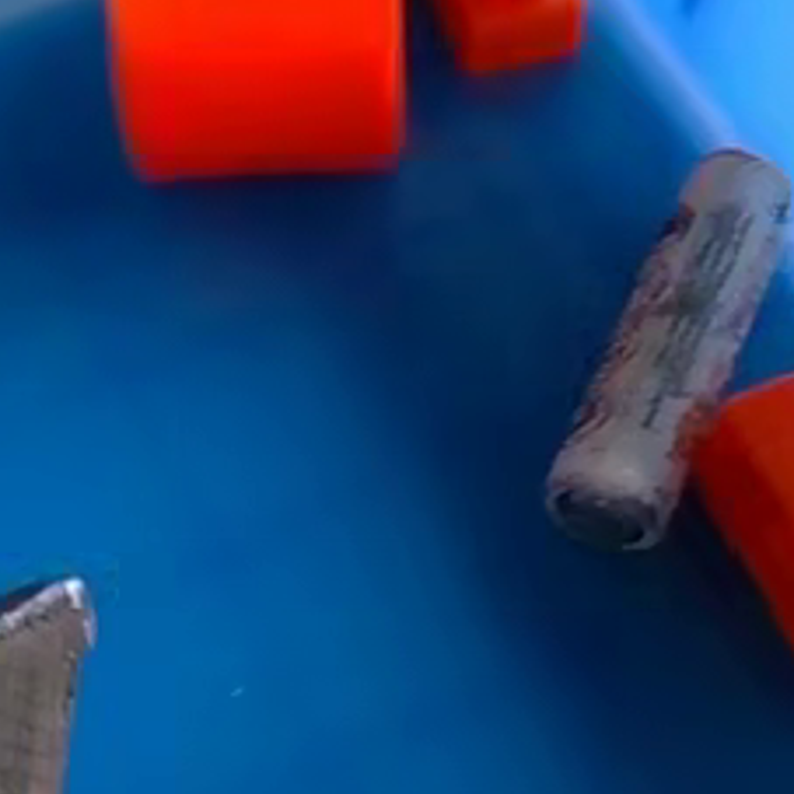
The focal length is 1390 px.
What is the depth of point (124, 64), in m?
0.174
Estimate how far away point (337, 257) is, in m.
0.185
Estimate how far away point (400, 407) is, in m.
0.175
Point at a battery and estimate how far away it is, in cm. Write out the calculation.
Position in the image: (652, 397)
Edge pixels: (615, 325), (728, 373)
Apparent size = sqrt((728 - 615)**2 + (373 - 325)**2) = 123 px
Physical size ~ 1.5 cm
Distance from the camera = focal length * physical size / apparent size = 1390 * 1.5 / 123 = 17.0 cm
